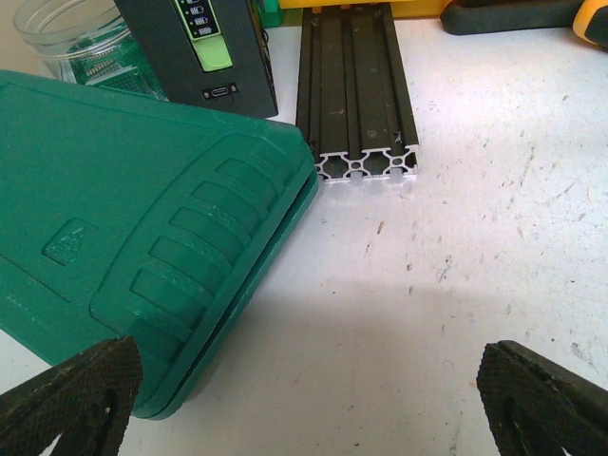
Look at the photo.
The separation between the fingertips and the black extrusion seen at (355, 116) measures 0.135 metres.
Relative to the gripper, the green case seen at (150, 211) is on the left.
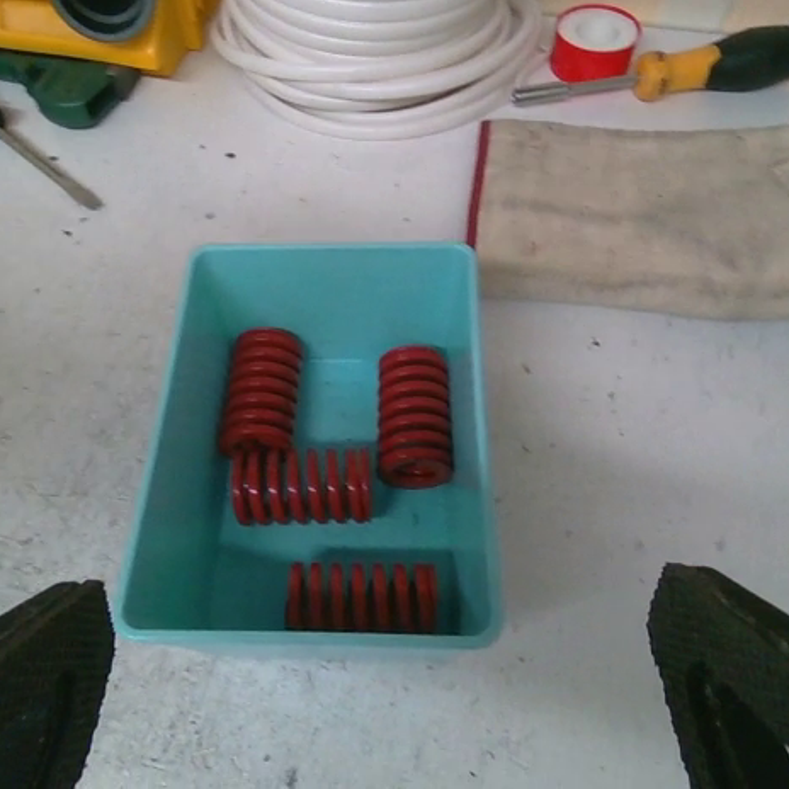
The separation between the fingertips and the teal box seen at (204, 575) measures 0.164 metres.
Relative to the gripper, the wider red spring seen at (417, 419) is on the right.
